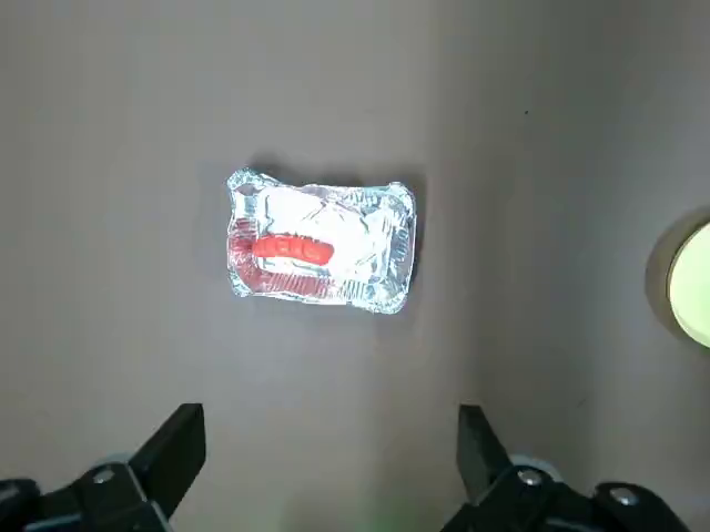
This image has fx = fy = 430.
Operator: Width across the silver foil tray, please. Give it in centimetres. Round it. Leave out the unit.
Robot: 14
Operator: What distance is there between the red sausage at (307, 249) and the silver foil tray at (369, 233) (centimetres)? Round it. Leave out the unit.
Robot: 8
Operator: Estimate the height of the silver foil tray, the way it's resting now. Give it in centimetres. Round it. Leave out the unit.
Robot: 5
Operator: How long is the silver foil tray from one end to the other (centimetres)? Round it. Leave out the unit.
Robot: 22
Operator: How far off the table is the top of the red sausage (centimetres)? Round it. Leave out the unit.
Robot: 2
